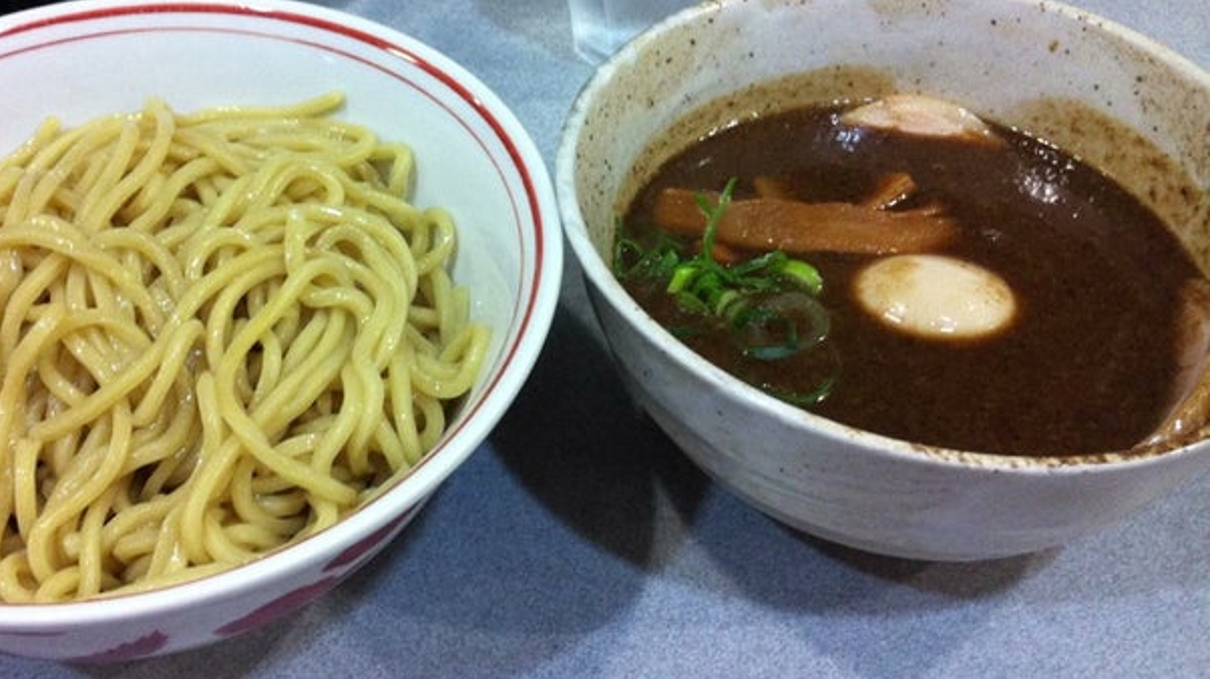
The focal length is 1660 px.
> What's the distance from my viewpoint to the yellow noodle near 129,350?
0.391 metres
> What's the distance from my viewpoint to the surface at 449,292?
0.413 metres
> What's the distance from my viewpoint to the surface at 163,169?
0.435 metres
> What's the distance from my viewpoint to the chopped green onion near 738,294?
0.397 metres
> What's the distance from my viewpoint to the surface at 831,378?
0.382 metres
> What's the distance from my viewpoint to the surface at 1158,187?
0.410 metres
